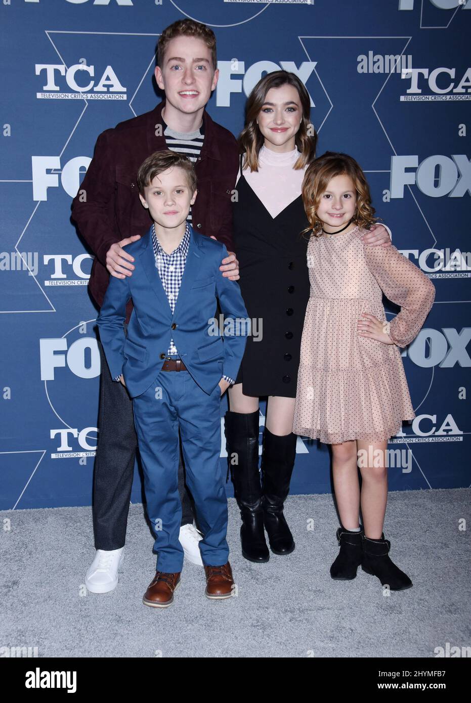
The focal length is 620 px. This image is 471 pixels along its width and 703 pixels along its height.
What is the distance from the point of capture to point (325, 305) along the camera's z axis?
216 centimetres

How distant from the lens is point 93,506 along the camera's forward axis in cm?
222

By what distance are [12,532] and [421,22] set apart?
279cm

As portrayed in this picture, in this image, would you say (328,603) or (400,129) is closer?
(328,603)

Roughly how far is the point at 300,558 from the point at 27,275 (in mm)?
1617

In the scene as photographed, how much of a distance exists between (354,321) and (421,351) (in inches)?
36.8

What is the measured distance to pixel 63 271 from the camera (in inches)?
105

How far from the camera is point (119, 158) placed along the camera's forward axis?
2072 mm

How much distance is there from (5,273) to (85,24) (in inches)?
42.0

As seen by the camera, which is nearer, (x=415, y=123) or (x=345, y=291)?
(x=345, y=291)

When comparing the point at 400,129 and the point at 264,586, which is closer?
the point at 264,586

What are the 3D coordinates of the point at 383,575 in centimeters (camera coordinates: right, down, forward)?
(52, 78, 215)

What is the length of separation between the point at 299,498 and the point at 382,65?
6.49 feet

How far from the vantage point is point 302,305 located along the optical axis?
7.41 ft

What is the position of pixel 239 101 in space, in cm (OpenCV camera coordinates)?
(2, -106, 262)

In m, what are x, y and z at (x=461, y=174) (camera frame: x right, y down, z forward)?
(1.02, -0.80, 2.79)

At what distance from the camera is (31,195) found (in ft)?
8.44

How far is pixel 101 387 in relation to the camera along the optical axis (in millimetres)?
2180

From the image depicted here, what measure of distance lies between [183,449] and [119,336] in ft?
1.40

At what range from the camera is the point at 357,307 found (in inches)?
83.4

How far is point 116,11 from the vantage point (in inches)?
98.1
